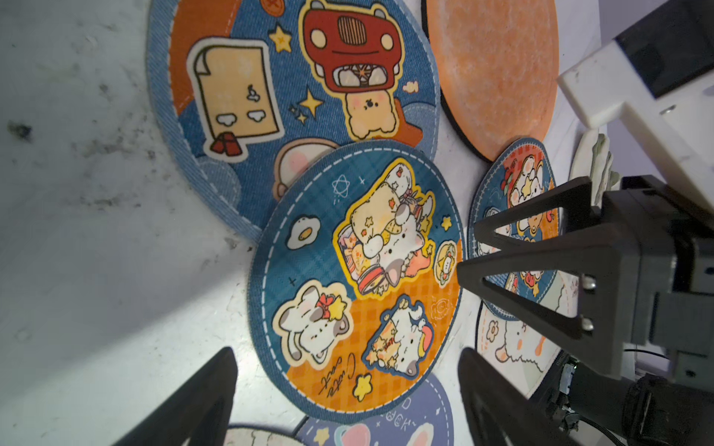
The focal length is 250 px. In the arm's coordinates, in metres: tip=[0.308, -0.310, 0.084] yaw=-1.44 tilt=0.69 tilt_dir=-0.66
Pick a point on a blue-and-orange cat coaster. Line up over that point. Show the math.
Blue-and-orange cat coaster: pixel (355, 278)
Where the gripper would land: (300, 309)
Error right in the picture ≈ 0.038 m
Error up in the picture ≈ 0.013 m
Picture right, in the arm's axes = (cos(yaw), sin(yaw)) = (cos(-1.44), sin(-1.44)) = (0.130, -0.991)
Picture up, in the arm's axes = (-sin(yaw), cos(yaw)) = (0.991, 0.130)
Move = error right × picture right + error up × picture up = 0.038 × (0.130, -0.991) + 0.013 × (0.991, 0.130) = (0.018, -0.036) m
Goal = tip + move = (0.308, -0.310) + (0.018, -0.036) = (0.326, -0.346) m
Distance to move = √(0.018² + (-0.036)²) = 0.040 m
Lined up before moving (within 0.02 m)? 0.040 ≥ 0.02, so no
